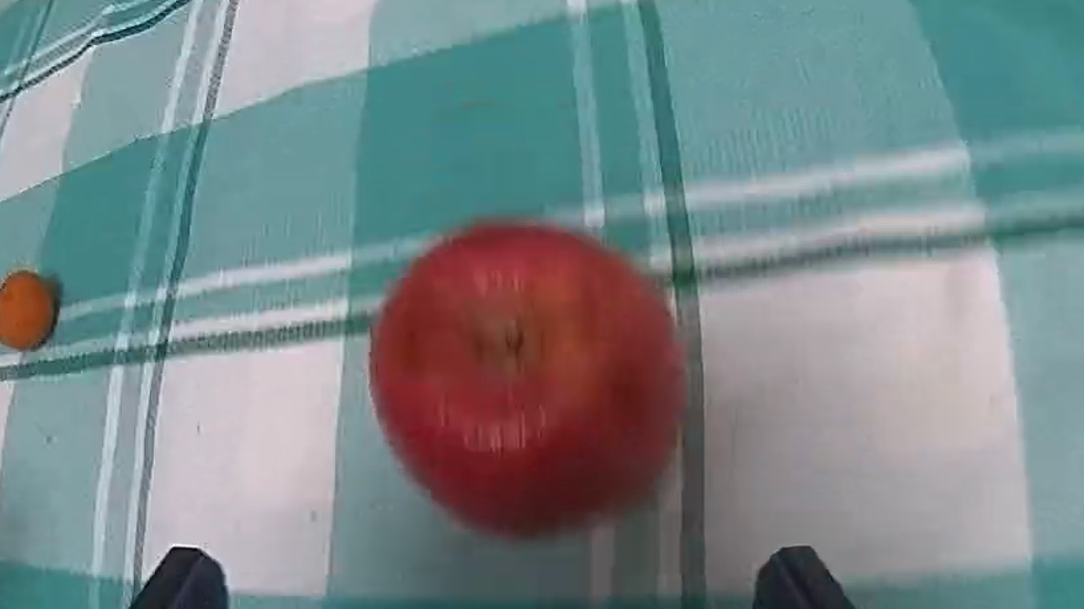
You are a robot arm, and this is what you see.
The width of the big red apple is 6.3 cm.
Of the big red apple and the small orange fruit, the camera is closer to the big red apple.
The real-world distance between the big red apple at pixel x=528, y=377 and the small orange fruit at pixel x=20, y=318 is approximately 23.9 cm.
